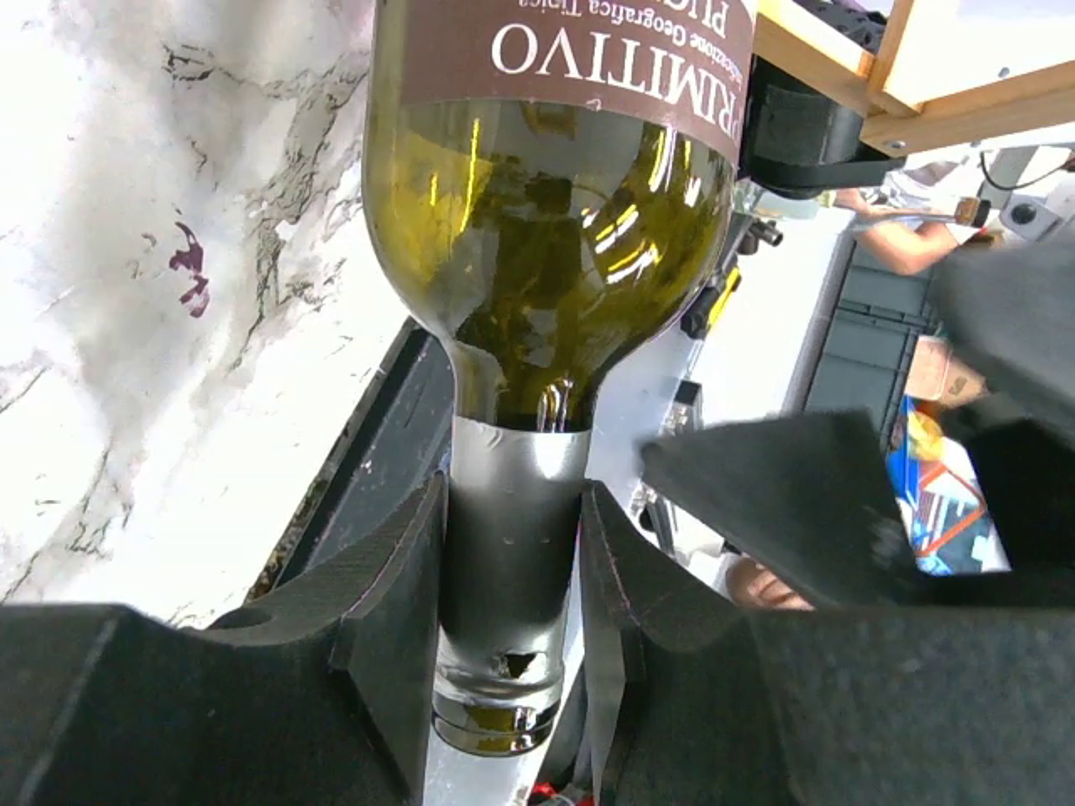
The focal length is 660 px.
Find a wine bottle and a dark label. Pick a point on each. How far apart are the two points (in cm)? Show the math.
Wine bottle: at (555, 138), depth ≈ 10.2 cm
Dark label: at (665, 62), depth ≈ 10.4 cm
Offset in the image plane ≈ 2.2 cm
Depth offset = 10.4 − 10.2 = 0.2 cm
Distance = √(offset in the image plane² + depth offset²) = √(2.2² + 0.2²) = 2.2 cm
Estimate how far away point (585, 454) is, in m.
0.14
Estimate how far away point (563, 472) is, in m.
0.13
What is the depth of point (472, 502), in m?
0.13
